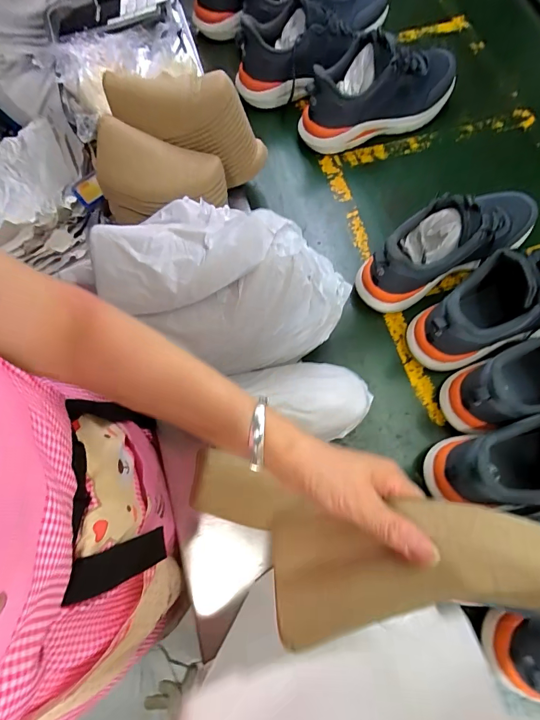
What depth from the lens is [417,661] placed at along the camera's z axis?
160mm

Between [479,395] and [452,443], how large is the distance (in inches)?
3.49

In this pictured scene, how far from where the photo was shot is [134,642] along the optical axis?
0.385 metres

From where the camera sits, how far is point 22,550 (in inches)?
7.16

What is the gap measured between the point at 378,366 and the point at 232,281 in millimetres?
363

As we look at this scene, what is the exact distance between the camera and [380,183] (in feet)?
2.443

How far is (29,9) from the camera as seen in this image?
0.843 meters

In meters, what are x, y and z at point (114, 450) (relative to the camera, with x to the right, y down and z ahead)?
(-0.163, 0.095, 0.386)

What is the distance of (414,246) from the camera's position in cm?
60.3

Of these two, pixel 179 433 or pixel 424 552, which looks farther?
pixel 179 433

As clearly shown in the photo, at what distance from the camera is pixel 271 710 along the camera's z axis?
17.4 cm

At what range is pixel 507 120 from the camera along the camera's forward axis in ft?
2.551

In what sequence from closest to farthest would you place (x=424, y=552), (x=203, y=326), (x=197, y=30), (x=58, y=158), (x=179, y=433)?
(x=424, y=552) < (x=203, y=326) < (x=179, y=433) < (x=58, y=158) < (x=197, y=30)

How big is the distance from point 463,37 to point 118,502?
117.4 cm

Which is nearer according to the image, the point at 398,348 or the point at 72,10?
the point at 398,348

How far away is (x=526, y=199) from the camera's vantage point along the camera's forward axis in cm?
63.6

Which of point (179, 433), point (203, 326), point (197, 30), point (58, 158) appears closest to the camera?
point (203, 326)

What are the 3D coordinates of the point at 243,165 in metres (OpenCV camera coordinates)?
(-0.044, -0.321, 0.634)

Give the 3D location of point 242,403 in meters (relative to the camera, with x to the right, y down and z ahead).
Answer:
(-0.022, 0.034, 0.287)

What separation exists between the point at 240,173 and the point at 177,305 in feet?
1.175

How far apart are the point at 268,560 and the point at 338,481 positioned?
0.289m

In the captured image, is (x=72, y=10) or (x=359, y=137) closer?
(x=359, y=137)
